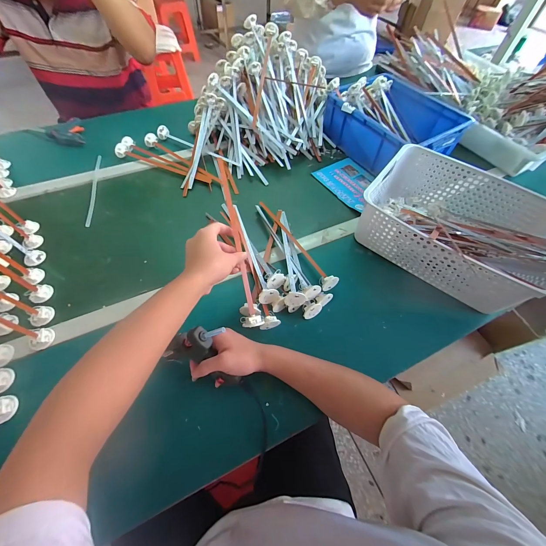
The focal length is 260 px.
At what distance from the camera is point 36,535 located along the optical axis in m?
0.181

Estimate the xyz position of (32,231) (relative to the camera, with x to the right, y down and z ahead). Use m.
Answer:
(-0.552, -0.095, 0.588)

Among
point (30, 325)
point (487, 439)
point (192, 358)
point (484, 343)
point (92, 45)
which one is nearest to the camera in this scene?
point (192, 358)

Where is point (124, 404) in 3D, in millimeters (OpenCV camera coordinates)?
(-161, 143, 278)

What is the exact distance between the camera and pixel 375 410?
365mm

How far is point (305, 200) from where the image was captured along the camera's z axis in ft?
2.216

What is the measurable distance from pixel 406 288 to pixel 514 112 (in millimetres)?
757

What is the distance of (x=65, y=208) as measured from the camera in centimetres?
63.9

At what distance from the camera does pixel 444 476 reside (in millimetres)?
265

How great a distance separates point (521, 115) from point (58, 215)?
4.315 ft

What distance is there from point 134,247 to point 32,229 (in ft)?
0.803

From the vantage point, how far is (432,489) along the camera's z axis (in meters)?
0.257

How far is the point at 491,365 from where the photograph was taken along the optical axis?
1.330 metres

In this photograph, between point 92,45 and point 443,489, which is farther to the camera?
point 92,45

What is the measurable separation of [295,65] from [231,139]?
0.334 meters

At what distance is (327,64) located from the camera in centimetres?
105.3

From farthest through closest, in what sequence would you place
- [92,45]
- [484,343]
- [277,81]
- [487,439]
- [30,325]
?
[484,343] > [487,439] > [92,45] > [277,81] > [30,325]

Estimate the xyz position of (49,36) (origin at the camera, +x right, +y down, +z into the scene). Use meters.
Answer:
(-0.721, -0.762, 0.825)

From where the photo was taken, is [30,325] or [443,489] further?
[30,325]

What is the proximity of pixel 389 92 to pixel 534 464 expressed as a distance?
5.772 feet

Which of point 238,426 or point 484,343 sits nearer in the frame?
point 238,426

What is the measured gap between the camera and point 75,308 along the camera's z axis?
0.501 m

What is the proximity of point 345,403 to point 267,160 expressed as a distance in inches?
25.89
